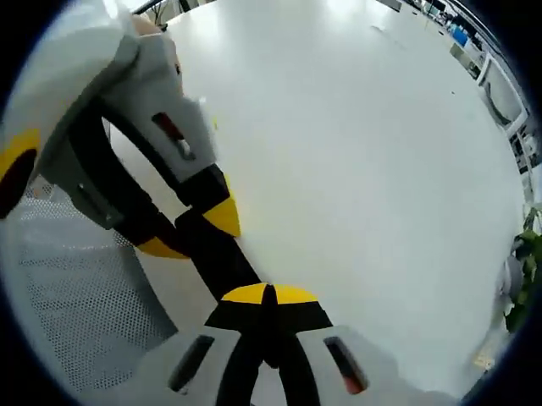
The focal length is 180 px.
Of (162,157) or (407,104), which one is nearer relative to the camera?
(162,157)

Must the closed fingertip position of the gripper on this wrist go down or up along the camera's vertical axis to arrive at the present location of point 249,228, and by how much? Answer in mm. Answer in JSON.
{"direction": "up", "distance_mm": 34}

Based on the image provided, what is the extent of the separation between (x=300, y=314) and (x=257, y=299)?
0.080 feet

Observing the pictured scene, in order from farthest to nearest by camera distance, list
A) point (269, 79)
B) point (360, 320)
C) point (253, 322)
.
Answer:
point (269, 79), point (360, 320), point (253, 322)

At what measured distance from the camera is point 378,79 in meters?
0.165

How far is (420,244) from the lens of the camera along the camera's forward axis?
4.96 inches

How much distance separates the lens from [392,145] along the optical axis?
147mm

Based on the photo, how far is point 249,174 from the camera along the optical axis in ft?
0.494

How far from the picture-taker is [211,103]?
170 millimetres

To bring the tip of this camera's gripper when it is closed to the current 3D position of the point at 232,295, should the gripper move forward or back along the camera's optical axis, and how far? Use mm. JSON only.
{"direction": "back", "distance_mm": 41}

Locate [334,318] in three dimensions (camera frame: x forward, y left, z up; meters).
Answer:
(0.122, -0.056, -0.099)

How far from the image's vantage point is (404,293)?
0.388 ft

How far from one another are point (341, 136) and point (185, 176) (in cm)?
14.1

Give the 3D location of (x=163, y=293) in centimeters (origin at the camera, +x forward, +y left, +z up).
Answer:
(13.6, 10.4, -9.0)

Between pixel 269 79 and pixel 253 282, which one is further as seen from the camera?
pixel 269 79

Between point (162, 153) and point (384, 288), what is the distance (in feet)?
0.619

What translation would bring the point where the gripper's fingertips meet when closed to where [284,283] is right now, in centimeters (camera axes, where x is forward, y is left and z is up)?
(0.5, -0.1, -1.0)

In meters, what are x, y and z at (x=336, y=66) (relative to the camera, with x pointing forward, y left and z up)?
(0.171, -0.089, 0.180)

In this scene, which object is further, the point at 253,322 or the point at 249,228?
the point at 249,228

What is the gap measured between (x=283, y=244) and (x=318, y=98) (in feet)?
0.498

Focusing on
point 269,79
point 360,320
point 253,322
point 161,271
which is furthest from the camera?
point 269,79

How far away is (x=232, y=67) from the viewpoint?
0.180 m

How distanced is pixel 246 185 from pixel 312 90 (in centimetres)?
13.0

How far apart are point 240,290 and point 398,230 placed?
0.143 metres

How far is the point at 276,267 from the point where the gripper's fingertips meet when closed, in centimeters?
1.0

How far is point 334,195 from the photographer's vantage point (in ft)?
0.466

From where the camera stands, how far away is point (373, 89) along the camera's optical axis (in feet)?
0.530
